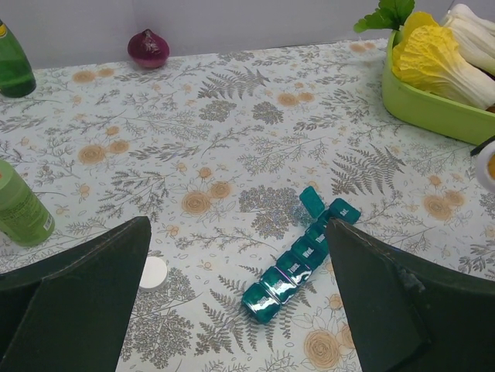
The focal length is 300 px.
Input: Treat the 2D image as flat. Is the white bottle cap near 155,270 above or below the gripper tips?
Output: Below
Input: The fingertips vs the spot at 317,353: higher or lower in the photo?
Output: Higher
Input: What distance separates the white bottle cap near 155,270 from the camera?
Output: 0.353m
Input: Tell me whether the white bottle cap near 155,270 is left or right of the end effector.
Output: Left
